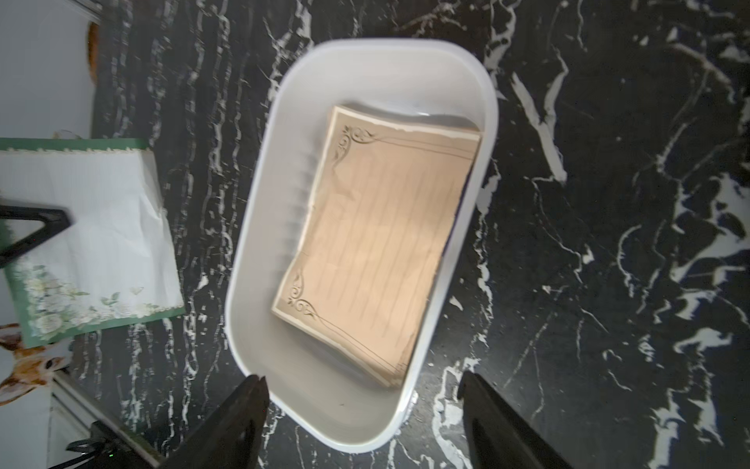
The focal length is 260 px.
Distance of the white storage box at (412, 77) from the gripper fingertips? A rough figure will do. 19 cm.
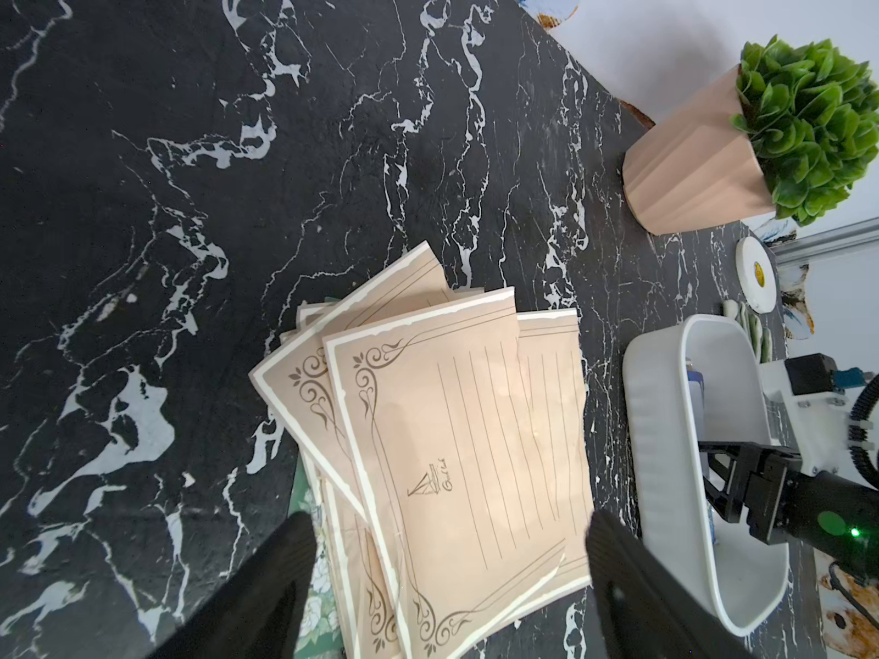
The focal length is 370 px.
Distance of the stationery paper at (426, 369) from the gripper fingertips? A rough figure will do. 12 cm.
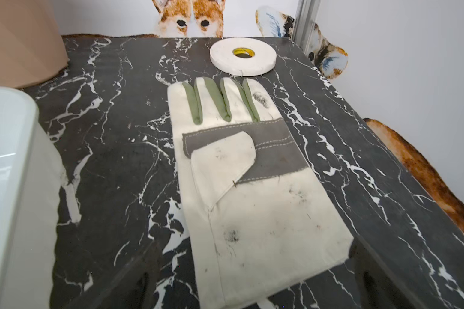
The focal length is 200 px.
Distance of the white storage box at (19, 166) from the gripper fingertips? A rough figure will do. 15 cm.
